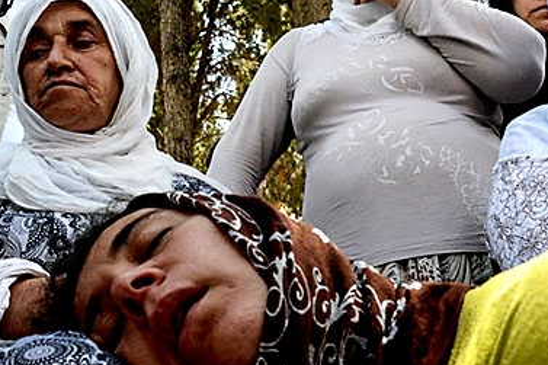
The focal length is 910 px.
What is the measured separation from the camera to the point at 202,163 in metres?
12.8

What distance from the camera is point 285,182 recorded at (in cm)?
1000

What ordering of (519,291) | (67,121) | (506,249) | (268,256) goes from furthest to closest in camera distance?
(67,121), (506,249), (268,256), (519,291)

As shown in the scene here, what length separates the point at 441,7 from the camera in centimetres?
263

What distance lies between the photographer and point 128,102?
2.74 meters

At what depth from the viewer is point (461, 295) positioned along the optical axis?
132 cm

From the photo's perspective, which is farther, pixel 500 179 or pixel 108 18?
pixel 108 18

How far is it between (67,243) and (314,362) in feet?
3.48

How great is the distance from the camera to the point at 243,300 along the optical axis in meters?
1.27

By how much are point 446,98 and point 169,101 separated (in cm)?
645

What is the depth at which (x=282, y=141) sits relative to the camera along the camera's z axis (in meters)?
2.91

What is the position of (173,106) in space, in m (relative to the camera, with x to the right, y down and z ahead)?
(-0.96, -0.73, 8.74)

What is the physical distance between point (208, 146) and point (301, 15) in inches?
322

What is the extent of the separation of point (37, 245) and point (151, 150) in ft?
2.17

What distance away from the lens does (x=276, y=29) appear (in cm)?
1127

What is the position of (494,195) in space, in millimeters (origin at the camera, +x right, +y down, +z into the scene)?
(536, 31, 2243)

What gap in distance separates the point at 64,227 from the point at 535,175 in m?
1.14

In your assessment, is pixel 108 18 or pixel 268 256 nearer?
pixel 268 256

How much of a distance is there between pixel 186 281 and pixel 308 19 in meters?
3.08

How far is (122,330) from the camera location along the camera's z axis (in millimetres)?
1421

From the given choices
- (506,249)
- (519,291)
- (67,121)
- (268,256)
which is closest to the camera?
(519,291)

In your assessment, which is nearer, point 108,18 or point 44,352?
point 44,352

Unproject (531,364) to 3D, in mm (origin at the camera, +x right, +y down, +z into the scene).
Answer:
(280, 198, 1017)
